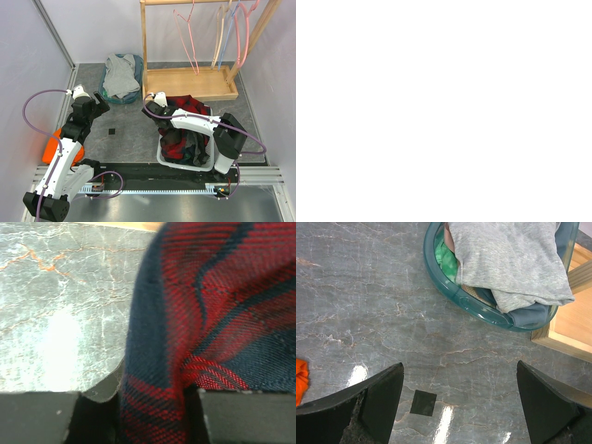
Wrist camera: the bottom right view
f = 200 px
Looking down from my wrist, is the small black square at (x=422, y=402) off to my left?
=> Yep.
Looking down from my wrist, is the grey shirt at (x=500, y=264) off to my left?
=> Nope.
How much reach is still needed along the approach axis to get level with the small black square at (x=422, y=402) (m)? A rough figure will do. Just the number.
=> 0.05
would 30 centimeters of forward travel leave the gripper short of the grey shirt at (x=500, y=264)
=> Nope.
